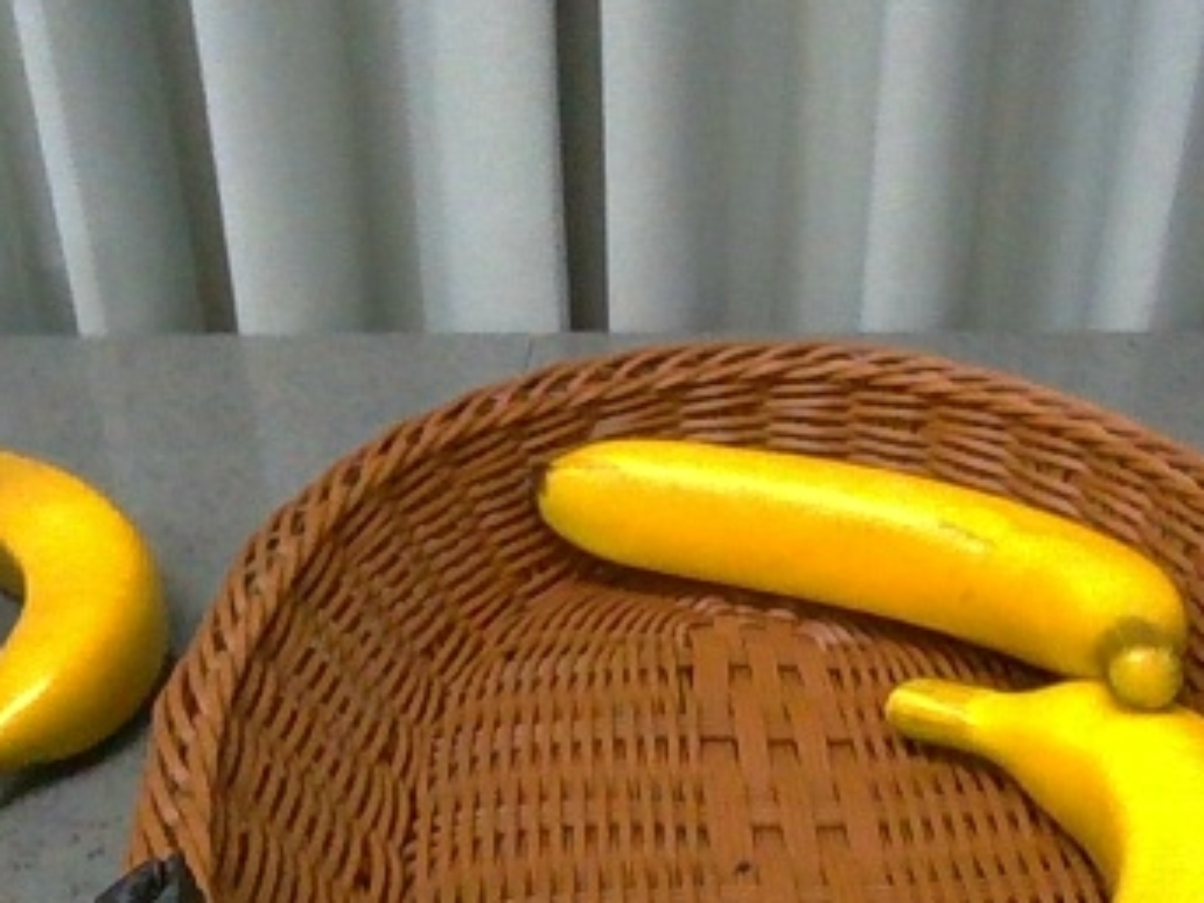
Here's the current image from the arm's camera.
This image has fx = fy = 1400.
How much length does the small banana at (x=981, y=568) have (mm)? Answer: 175 mm
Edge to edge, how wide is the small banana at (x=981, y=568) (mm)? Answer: 39 mm
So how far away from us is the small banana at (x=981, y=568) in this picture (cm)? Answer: 35.3 cm
